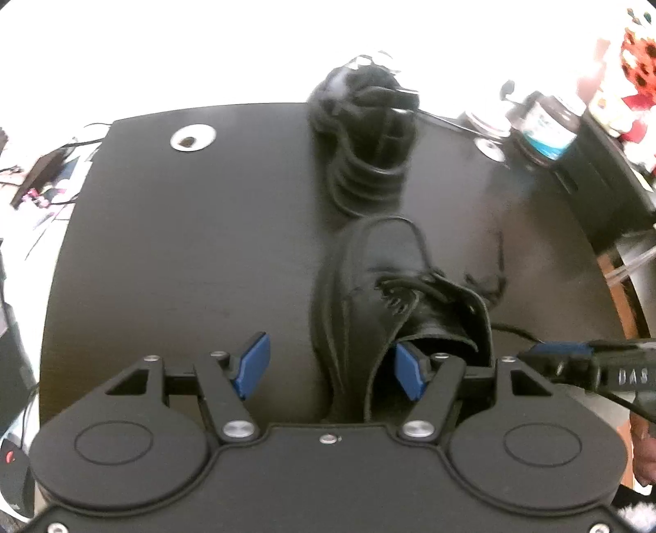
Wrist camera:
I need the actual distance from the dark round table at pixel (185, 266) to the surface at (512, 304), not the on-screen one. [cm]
35.5
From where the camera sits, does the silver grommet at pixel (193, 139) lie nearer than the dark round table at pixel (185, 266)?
no
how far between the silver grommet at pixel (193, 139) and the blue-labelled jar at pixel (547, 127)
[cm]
58.4
